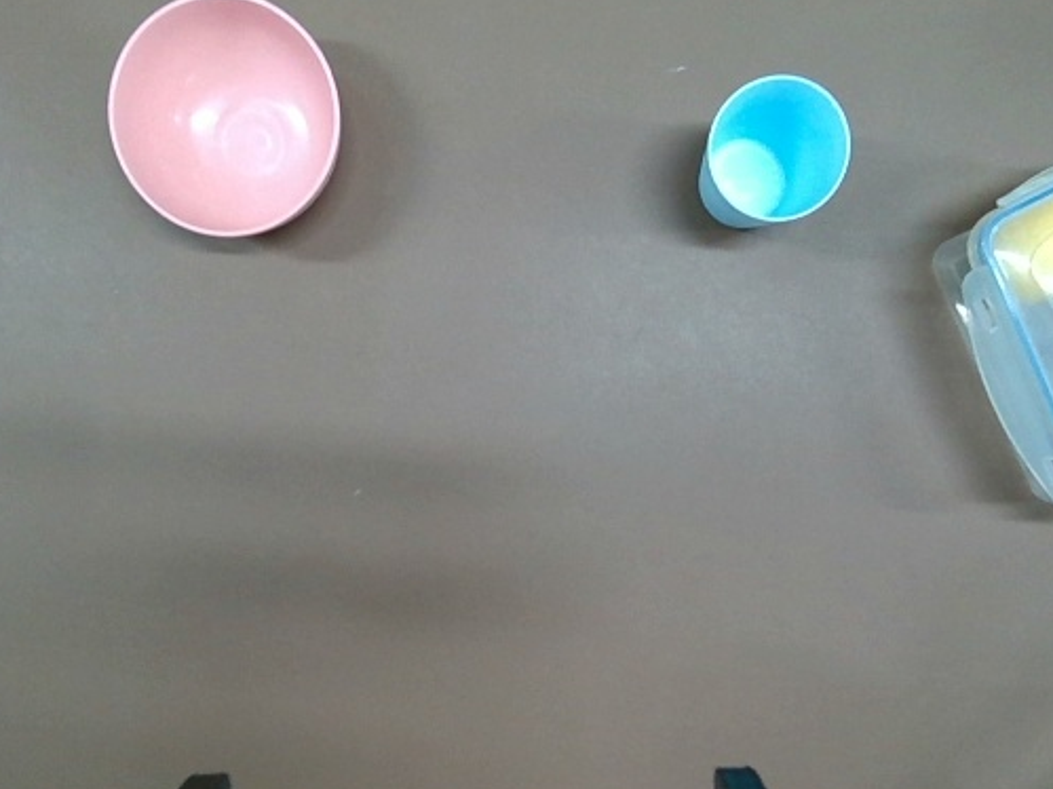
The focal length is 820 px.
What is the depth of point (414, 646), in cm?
56.2
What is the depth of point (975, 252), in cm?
45.9
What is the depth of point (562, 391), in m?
0.538
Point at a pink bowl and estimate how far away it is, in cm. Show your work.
Pixel: (222, 93)
Endpoints: (108, 113), (338, 113)
Apparent span = 338 - 108 = 230 px
Actual span: about 13.2 cm
Depth = focal length * actual span / apparent span = 820 * 13.2 / 230 = 47.1 cm
